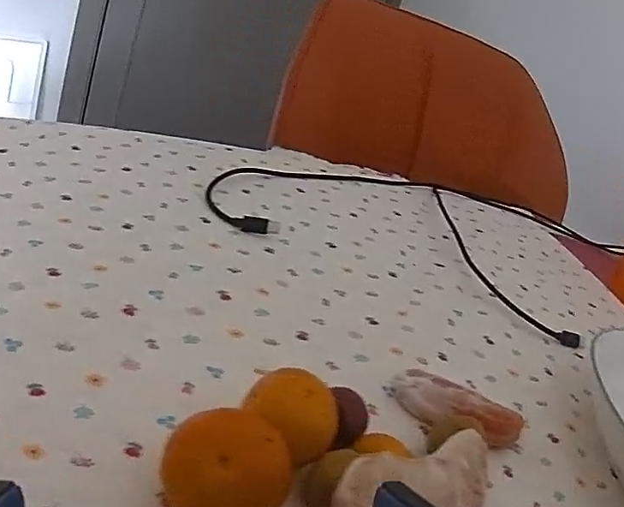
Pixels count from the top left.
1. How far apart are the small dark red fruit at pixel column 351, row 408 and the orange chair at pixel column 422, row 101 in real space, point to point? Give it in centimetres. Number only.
68.7
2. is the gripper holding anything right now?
it doesn't look like it's gripping anything, though one dark tip is right by the pale lumpy item at the bottom.
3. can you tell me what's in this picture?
a table with a patterned cloth holds a little pile of oranges and other food, a black cable and the edge of a white dish, with an orange chair behind it.
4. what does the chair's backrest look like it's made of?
it looks like leather or a similar smooth upholstery with a seam down it.
